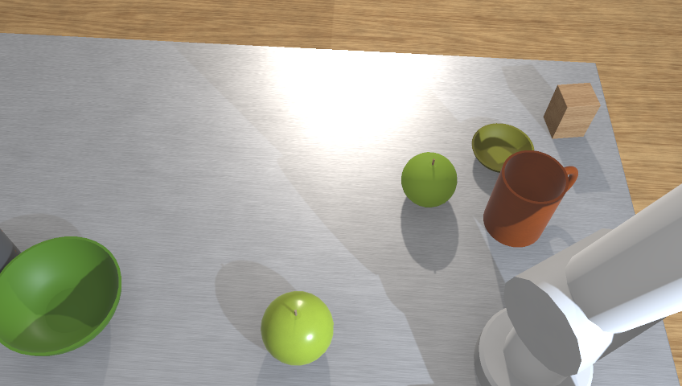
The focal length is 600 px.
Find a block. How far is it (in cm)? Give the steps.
Location: (571, 110)
Opposite edges: (546, 112), (598, 108)
Size in pixels = √((598 - 546)² + (112 - 108)²) = 52 px
Real size ≈ 7.0 cm
Depth = focal length × real size / size in pixels = 600 × 7.0 / 52 = 80.8 cm
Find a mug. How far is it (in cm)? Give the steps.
Location: (533, 184)
Opposite edges: (503, 244), (548, 155)
Size in pixels = √((548 - 503)² + (244 - 155)²) = 100 px
Real size ≈ 12.0 cm
Depth = focal length × real size / size in pixels = 600 × 12.0 / 100 = 72.0 cm
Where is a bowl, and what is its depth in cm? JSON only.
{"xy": [499, 144], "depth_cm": 82.7}
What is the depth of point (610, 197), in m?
0.79
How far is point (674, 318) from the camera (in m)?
1.56
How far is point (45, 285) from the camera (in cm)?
68.9
